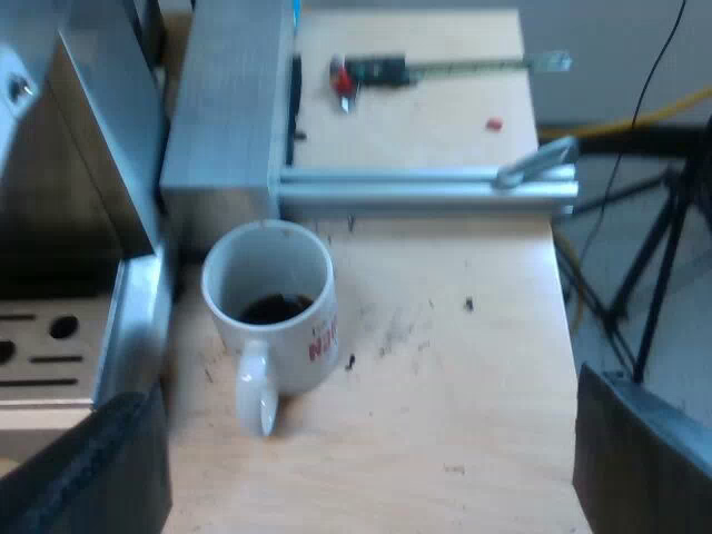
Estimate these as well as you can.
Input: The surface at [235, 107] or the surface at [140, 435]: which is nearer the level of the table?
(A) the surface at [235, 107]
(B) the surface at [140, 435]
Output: (A)
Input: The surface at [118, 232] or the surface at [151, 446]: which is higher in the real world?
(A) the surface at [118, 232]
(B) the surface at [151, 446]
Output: (B)
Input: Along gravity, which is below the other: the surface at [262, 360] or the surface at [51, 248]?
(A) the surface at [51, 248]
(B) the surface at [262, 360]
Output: (A)
